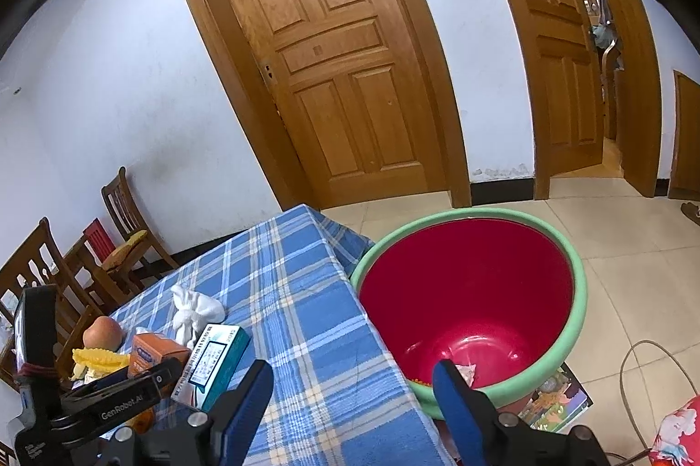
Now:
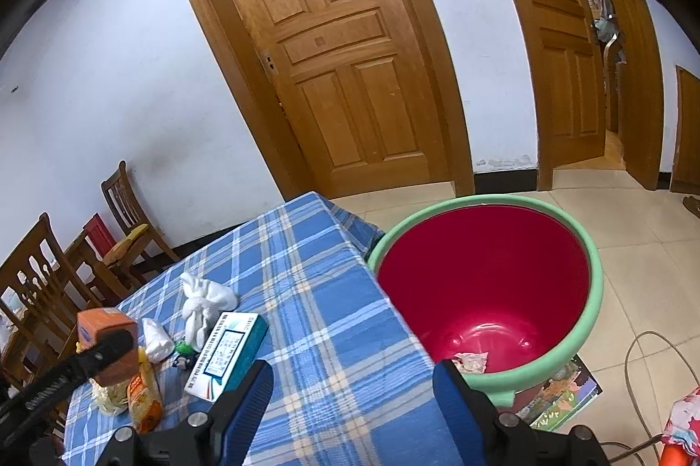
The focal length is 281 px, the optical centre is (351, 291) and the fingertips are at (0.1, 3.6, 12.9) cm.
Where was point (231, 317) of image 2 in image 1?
[215, 329]
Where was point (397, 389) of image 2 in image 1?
[369, 404]
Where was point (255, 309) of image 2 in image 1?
[241, 322]
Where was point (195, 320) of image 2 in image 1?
[185, 332]
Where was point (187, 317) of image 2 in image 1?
[177, 329]
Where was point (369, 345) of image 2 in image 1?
[346, 360]
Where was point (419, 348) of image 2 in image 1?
[392, 364]
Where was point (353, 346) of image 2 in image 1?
[330, 361]
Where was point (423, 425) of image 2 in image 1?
[391, 440]
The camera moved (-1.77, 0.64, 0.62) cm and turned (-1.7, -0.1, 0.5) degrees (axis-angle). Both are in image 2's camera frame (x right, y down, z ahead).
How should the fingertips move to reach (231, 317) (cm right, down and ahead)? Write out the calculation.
Same point in image 1: (215, 329)
Lens distortion: too large to triangulate
Depth ≈ 24.8 cm
Right of the camera ≈ -11.3 cm
Down from the camera ≈ 2.4 cm
From the fingertips = (right, down, depth) - fingertips = (-11.3, 2.4, 24.8) - (0.1, 3.6, 12.9) = (-11.4, -1.2, 11.9) cm
Between the fingers? no
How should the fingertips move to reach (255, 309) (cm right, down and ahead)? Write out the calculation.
Same point in image 1: (241, 322)
Lens distortion: too large to triangulate
Depth ≈ 27.7 cm
Right of the camera ≈ -9.9 cm
Down from the camera ≈ 1.9 cm
From the fingertips = (right, down, depth) - fingertips = (-9.9, 1.9, 27.7) - (0.1, 3.6, 12.9) = (-10.0, -1.7, 14.8) cm
Between the fingers? no
